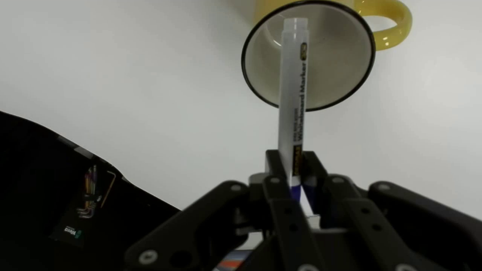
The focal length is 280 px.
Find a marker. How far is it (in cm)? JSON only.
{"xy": [293, 94], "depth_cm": 15.0}
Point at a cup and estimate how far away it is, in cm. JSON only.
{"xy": [339, 71], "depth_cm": 24.0}
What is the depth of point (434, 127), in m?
0.358
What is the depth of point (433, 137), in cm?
37.4
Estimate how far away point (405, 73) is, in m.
0.303
